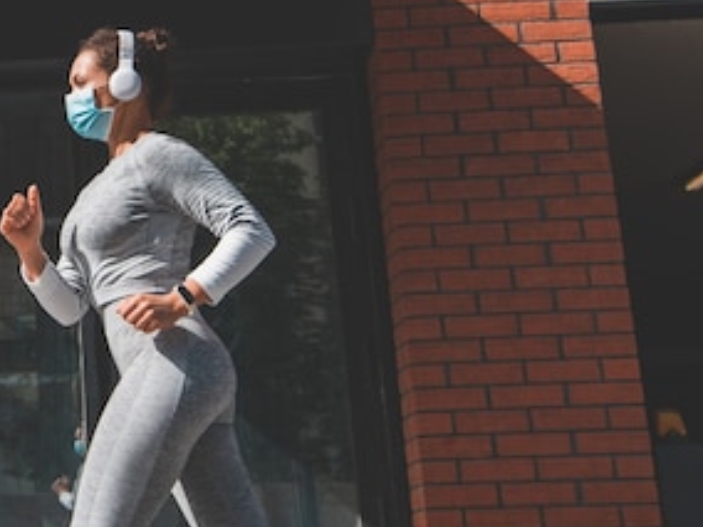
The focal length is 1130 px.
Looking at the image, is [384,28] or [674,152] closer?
[384,28]

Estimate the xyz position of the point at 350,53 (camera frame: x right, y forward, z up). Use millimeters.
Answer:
(-10, 5582, 1023)

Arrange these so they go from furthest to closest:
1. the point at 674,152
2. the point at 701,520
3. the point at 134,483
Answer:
the point at 674,152 → the point at 701,520 → the point at 134,483

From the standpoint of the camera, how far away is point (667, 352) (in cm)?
1595

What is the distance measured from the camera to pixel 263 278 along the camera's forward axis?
555 cm

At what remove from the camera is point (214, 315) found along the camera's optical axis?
5489 millimetres

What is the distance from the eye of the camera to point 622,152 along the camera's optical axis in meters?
8.28

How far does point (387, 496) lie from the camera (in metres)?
5.24

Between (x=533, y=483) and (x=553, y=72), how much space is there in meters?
1.93

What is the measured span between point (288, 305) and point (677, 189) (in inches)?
196

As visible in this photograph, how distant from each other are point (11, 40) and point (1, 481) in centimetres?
208

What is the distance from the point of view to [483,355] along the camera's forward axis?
514 centimetres

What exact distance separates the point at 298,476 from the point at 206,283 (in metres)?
3.02

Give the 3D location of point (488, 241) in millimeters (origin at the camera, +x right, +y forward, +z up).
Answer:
(626, 5269, 100)

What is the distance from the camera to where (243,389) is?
540cm

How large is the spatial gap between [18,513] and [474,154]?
2714mm

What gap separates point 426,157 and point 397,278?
23.3 inches

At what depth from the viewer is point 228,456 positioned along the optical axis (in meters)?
2.63

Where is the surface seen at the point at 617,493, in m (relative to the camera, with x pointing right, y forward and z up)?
(1.16, 5.01, -1.01)

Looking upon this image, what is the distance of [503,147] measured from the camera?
17.7 feet

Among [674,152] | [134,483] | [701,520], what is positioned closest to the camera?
[134,483]

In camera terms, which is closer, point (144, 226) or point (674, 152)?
point (144, 226)
